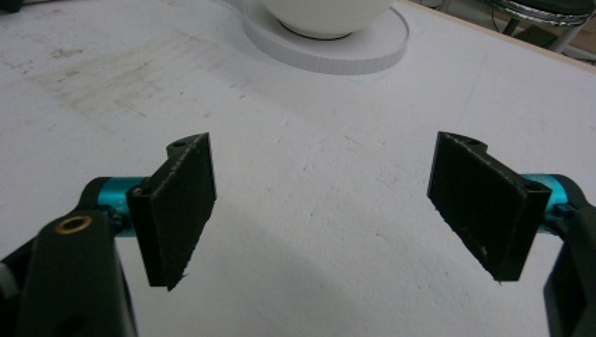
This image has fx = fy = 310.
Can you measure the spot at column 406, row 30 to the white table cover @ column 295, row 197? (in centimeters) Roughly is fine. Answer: The vector from the spot at column 406, row 30 to the white table cover @ column 295, row 197 has a length of 23 centimeters.
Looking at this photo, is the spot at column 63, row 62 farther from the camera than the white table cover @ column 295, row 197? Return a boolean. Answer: true
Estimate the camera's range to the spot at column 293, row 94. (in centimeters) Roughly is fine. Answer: Along the camera's viewing axis, the spot at column 293, row 94 is 24 centimeters out.
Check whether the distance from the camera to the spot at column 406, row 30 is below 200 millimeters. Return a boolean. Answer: false
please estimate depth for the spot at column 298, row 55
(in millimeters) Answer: In this image, the depth of the spot at column 298, row 55 is roughly 257 millimeters.
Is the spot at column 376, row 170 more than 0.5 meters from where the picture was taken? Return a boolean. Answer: false
